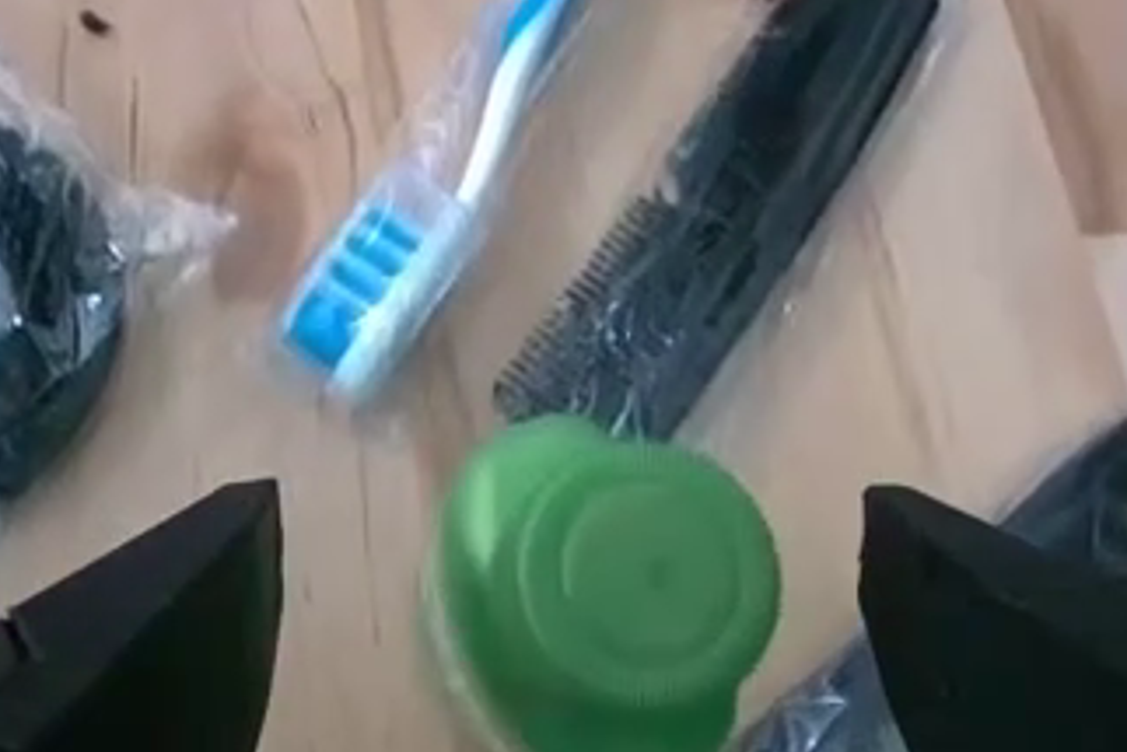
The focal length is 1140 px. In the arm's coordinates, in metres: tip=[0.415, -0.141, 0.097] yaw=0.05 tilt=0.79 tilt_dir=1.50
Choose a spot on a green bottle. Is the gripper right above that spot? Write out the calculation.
Green bottle: at (600, 585)
Spot straight below the gripper: (578, 556)
Offset right in the image ~ -0.001 m
Offset up in the image ~ -0.007 m
Image right, in the arm's axes = (cos(yaw), sin(yaw)) = (cos(0.05), sin(0.05)) = (0.999, 0.050)
Image up, in the arm's axes = (-sin(yaw), cos(yaw)) = (-0.050, 0.999)
Move = offset right * image right + offset up * image up = -0.001 * (0.999, 0.050) + (-0.007) * (-0.050, 0.999) = (-0.001, -0.007) m
Goal = tip + move = (0.415, -0.141) + (-0.001, -0.007) = (0.414, -0.148) m
Distance to move = sqrt((-0.001)**2 + (-0.007)**2) = 0.007 m
Lined up (within 0.02 m)? 0.007 < 0.02, so yes
